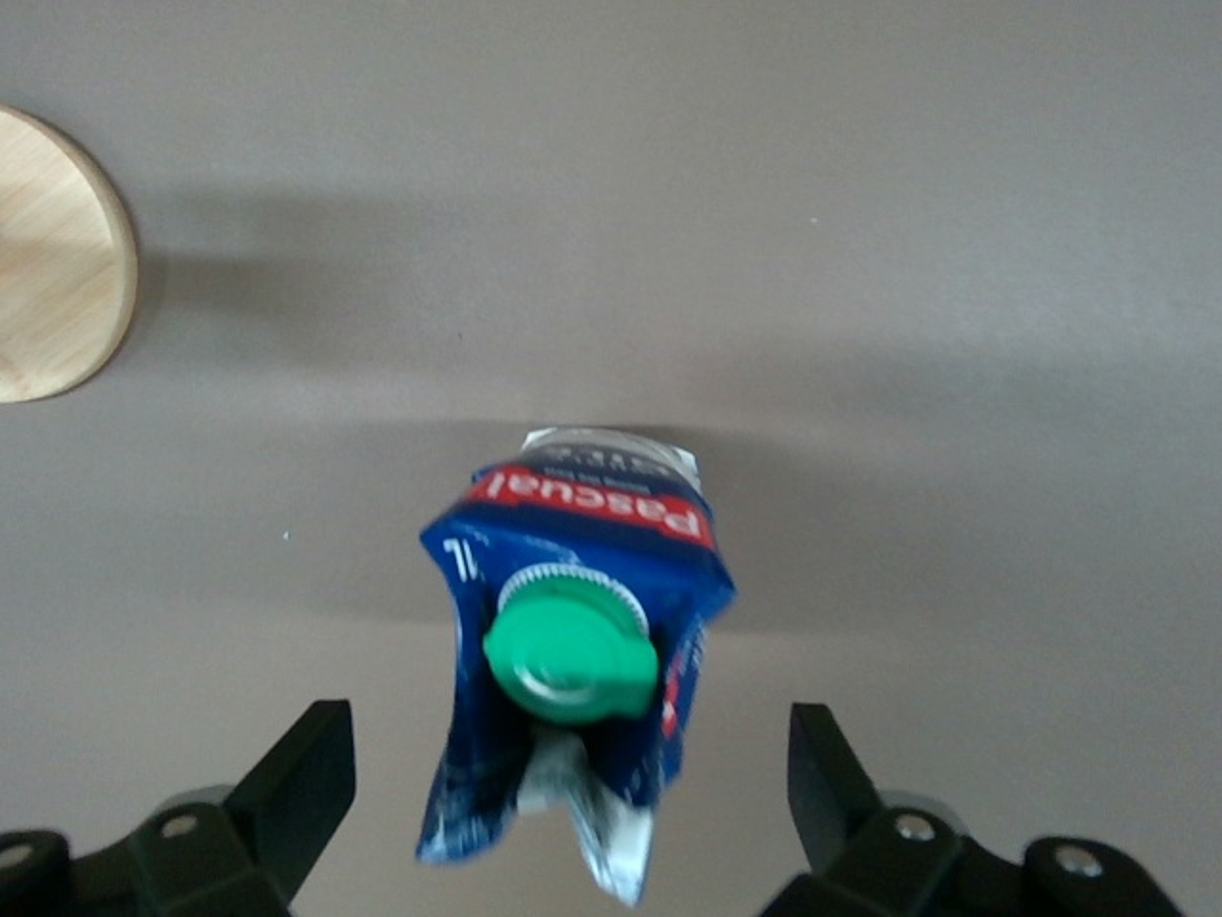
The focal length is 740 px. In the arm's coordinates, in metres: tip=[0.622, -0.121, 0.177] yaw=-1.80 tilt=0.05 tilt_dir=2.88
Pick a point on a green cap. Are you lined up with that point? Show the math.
Green cap: pixel (569, 656)
Where the gripper would land: (570, 746)
Gap right in the picture ≈ 0.002 m
Gap up in the picture ≈ 0.026 m
Picture right, in the arm's axes = (cos(yaw), sin(yaw)) = (cos(-1.80), sin(-1.80)) = (-0.227, -0.974)
Picture up, in the arm's axes = (-sin(yaw), cos(yaw)) = (0.974, -0.227)
Move = gap right · picture right + gap up · picture up = 0.002 · (-0.227, -0.974) + 0.026 · (0.974, -0.227) = (0.025, -0.008) m
Target = tip + move = (0.622, -0.121) + (0.025, -0.008) = (0.647, -0.129) m
Length of the move = √(0.025² + (-0.008)²) = 0.026 m
Lined up (within 0.02 m)? 0.026 ≥ 0.02, so no
